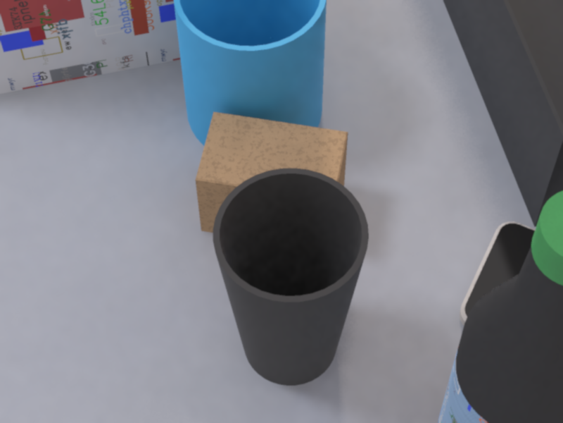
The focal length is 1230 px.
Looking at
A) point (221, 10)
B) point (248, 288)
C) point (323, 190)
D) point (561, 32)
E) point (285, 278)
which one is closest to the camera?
point (248, 288)

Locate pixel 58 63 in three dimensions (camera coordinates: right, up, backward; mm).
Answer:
(-131, 87, -724)

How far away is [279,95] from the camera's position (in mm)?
658

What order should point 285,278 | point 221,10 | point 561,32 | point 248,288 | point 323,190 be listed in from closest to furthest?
1. point 248,288
2. point 323,190
3. point 285,278
4. point 221,10
5. point 561,32

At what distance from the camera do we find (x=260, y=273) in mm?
625

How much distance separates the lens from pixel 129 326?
2.144 ft

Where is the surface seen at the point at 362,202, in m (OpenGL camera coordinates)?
(0.045, 0.005, -0.694)

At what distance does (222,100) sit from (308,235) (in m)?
0.102

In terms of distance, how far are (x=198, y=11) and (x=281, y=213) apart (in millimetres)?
155

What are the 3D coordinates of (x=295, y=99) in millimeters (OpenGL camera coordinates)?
(7, 61, -669)

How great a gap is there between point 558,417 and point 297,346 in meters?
0.144

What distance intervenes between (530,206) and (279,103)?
0.498 ft

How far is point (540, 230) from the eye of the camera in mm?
415

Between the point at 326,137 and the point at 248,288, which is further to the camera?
the point at 326,137

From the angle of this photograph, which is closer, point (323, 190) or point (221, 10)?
point (323, 190)

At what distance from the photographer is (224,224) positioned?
0.563 metres

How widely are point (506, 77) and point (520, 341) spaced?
254 millimetres

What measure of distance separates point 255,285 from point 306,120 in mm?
115

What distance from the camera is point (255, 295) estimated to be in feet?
1.761

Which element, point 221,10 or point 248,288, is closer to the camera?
point 248,288

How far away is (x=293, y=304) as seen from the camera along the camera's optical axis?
0.536m

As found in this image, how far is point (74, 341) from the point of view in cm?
64.9

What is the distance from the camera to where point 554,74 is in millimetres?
738
